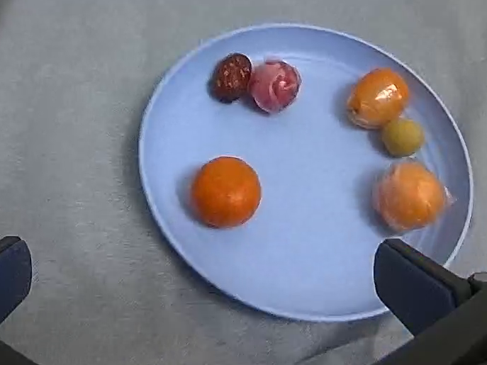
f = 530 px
In this photo, the way the orange fruit at 226,187 must go, left or right, to reach the pale blue plate at 300,261 is right.
Sliding the orange fruit at 226,187 over to the pale blue plate at 300,261 would move it in the image in this vertical direction: down.
